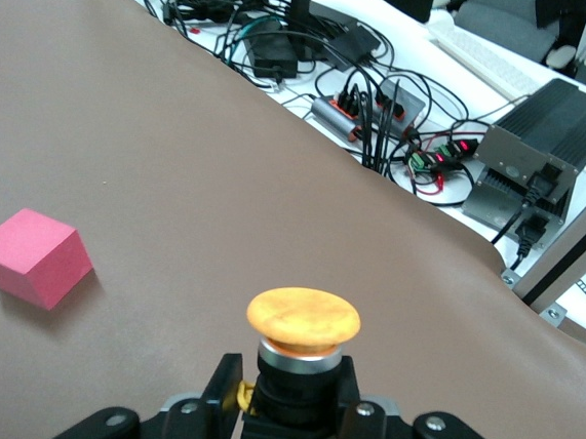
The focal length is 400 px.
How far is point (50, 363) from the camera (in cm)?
33.9
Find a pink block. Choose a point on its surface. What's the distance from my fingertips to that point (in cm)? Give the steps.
Where the fingertips would meet: pixel (287, 393), depth ≈ 16.4 cm
Pink block: pixel (34, 256), depth ≈ 33.7 cm
Ahead = object depth - fingertip depth = 33.7 - 16.4 = 17.3 cm
Right of the fingertips ≈ -22.7 cm
Down from the fingertips ≈ -5.1 cm
Straight-line distance = sqrt(ahead^2 + right^2 + down^2) = sqrt(17.3^2 + (-22.7)^2 + (-5.1)^2) = 29.0 cm
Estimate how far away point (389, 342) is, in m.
0.400
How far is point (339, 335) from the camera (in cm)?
12.8
